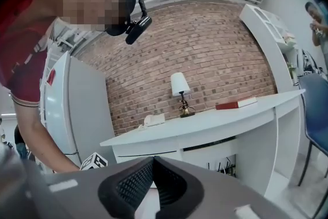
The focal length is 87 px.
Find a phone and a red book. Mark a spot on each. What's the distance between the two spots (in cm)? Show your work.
Phone: pixel (154, 120), depth ~ 69.1 cm
Red book: pixel (235, 104), depth ~ 36.9 cm
Difference across the image ~ 45.4 cm
Depth difference = 69.1 - 36.9 = 32.2 cm
Total distance = sqrt(difference across the image**2 + depth difference**2) = sqrt(45.4**2 + 32.2**2) = 55.7 cm
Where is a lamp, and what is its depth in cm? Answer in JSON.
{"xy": [180, 88], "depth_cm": 67.1}
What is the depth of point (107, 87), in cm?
104.9
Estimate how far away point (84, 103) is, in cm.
62.5
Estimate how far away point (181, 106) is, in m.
0.848
